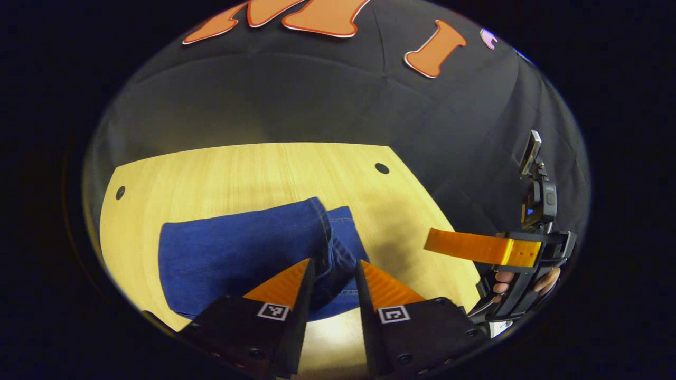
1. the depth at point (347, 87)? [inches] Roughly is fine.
13 in
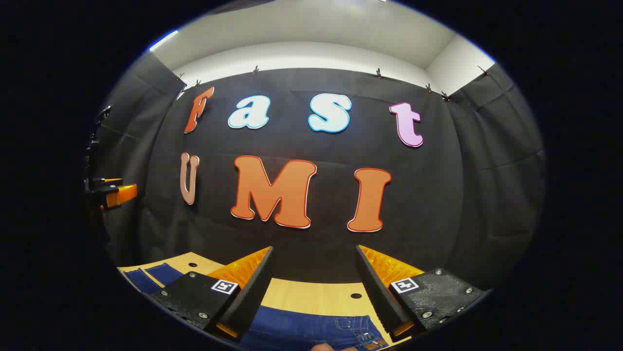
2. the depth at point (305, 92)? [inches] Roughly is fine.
24 in
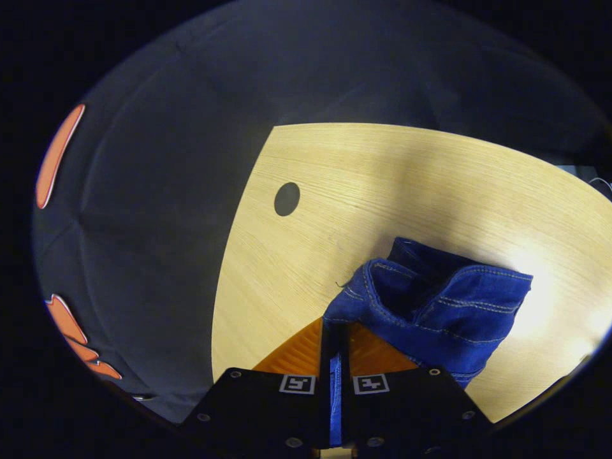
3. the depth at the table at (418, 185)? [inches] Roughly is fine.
7 in
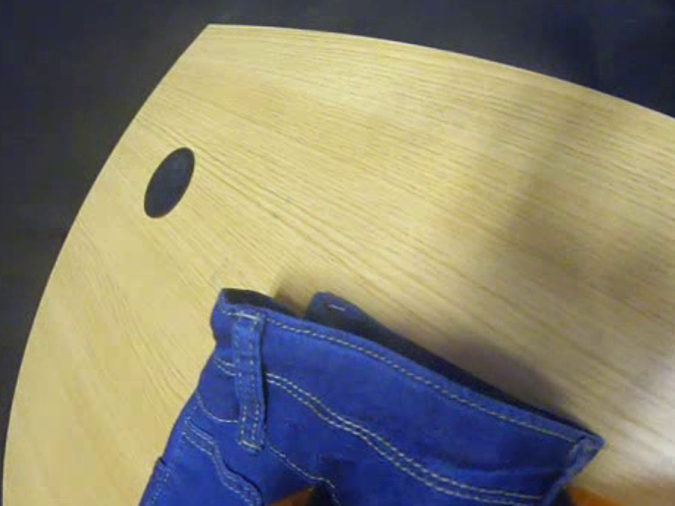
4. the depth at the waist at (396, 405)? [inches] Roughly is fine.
5 in
